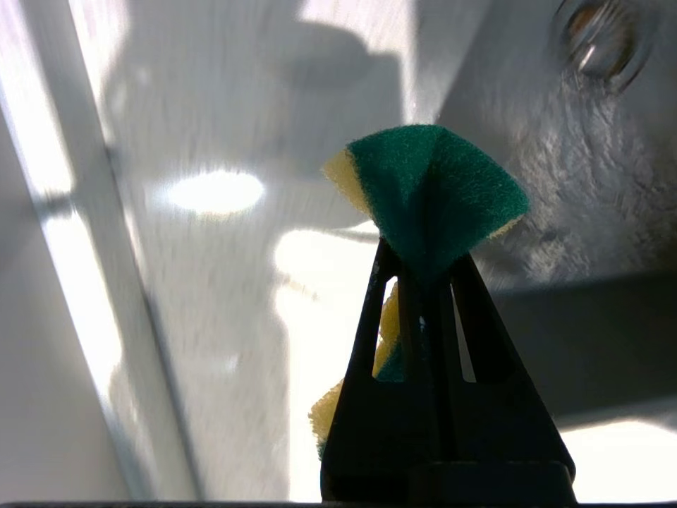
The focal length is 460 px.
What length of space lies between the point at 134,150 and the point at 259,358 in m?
0.133

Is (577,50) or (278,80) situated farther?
(577,50)

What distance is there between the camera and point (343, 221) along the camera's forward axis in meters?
0.259

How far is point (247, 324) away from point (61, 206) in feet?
0.366

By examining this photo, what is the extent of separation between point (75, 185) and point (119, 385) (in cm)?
9.7

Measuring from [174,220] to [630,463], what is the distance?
39.4 cm

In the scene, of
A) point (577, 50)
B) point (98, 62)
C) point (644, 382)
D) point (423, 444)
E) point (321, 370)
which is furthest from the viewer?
point (577, 50)

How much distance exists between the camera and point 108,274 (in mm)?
226

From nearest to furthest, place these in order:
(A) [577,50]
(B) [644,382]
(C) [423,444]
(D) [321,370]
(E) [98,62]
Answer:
(C) [423,444]
(E) [98,62]
(D) [321,370]
(B) [644,382]
(A) [577,50]

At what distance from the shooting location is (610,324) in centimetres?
45.8

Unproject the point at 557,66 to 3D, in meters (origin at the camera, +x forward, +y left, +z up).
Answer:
(0.460, -0.230, 0.196)

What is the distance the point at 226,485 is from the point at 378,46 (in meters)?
0.276

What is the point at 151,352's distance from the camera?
0.264 m

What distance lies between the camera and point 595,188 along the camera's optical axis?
50.2 centimetres

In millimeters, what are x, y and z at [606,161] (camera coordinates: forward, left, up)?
(493, -305, 105)

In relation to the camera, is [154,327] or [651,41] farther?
[651,41]

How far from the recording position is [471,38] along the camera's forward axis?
0.447 metres

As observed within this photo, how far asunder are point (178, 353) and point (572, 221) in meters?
0.447

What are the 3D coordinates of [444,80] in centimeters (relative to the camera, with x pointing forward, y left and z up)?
(45.9, -10.9, 17.6)

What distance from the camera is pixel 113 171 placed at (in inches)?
9.33

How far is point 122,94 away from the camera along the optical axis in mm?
226

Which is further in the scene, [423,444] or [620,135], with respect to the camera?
[620,135]

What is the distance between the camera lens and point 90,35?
21.7cm
